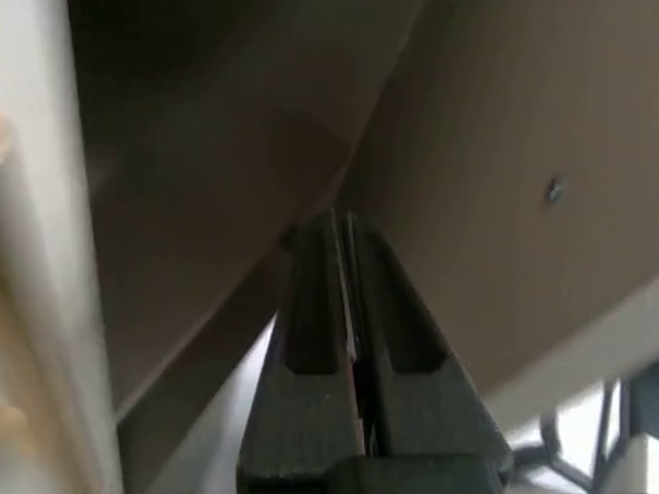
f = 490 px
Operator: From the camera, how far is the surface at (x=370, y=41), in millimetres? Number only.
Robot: 444
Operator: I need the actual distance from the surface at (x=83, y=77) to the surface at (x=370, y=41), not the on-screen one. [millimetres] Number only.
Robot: 281
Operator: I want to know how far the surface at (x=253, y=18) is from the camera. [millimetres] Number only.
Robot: 469
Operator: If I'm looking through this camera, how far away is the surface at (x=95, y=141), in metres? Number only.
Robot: 0.424
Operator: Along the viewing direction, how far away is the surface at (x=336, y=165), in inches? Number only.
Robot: 19.7
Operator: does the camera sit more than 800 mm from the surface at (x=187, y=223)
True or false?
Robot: false
